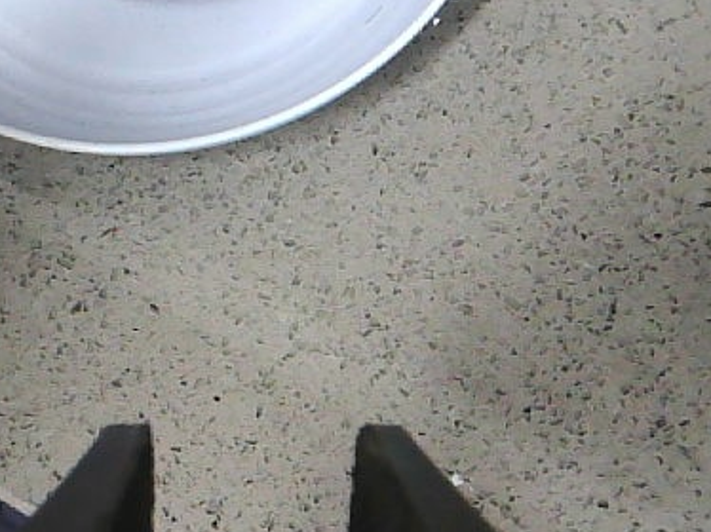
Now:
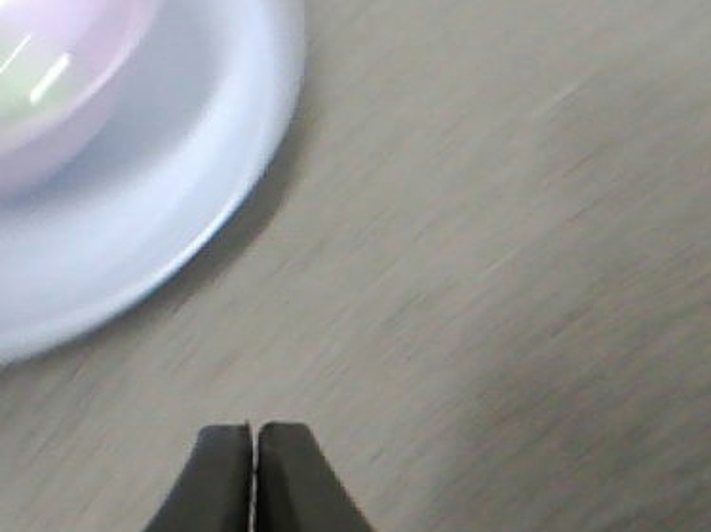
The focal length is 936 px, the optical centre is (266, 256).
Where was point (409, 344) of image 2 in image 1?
[628, 158]
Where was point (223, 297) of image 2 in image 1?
[428, 90]
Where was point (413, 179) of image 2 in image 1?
out of view
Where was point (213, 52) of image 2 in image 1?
out of view
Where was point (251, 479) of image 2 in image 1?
on the gripper
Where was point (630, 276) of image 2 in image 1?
out of view
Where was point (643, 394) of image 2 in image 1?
out of view
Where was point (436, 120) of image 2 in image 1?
out of view
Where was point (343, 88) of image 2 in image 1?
out of view
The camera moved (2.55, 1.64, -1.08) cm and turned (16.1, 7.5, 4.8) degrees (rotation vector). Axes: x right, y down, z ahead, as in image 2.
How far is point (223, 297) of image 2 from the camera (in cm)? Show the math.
Match in image 1: (428, 90)
Lens distortion: small
Without the rotation = (428, 90) rotated by (-16.1, -7.5, -4.8) degrees = (299, 348)
Parallax in x = 299 - 223 = 76 px
Pixels from centre = 299 - 266 = 33 px
Depth = (focal length * move right - pixels from centre * move ahead) / parallax = (936 * 2.55 - 33 * (-1.08)) / 76 = (2386.8 - (-35.64)) / 76 = 2422.44 / 76 = 31.9 cm
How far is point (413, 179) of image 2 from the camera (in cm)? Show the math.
Match in image 1: out of view, so can't triangulate
Depth ~ 35.4 cm
